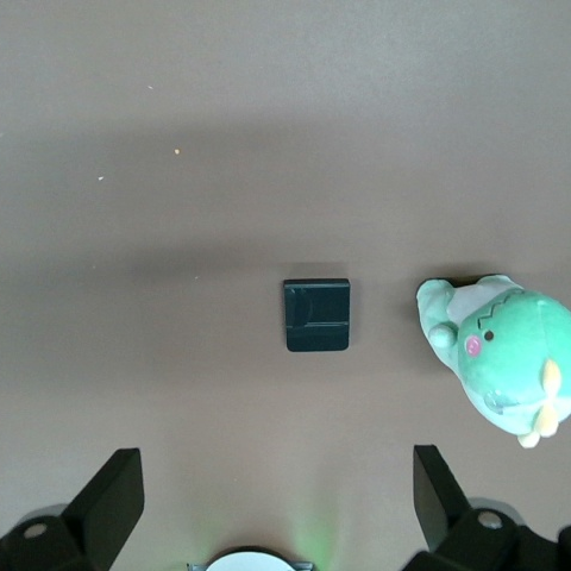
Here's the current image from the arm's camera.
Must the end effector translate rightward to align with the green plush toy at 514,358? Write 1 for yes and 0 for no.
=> 1
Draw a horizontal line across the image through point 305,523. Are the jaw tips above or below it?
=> Above
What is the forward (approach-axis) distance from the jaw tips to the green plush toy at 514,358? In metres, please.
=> Approx. 0.182 metres
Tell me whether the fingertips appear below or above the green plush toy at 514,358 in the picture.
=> Below
